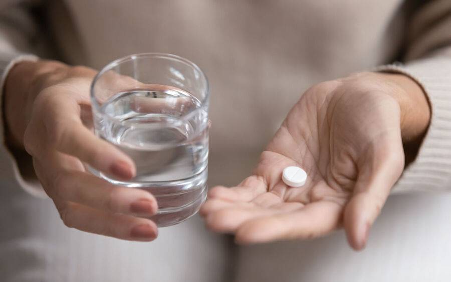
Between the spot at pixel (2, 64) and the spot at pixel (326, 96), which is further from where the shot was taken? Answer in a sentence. That would be the spot at pixel (2, 64).
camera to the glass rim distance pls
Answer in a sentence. The camera is 491mm from the glass rim.
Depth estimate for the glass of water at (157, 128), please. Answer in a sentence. It's roughly 461mm from the lens.
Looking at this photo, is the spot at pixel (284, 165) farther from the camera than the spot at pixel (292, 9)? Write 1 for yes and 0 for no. 0
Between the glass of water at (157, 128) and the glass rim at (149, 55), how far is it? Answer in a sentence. It's about 57mm.
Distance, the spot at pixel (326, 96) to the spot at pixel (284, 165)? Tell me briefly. approx 64mm
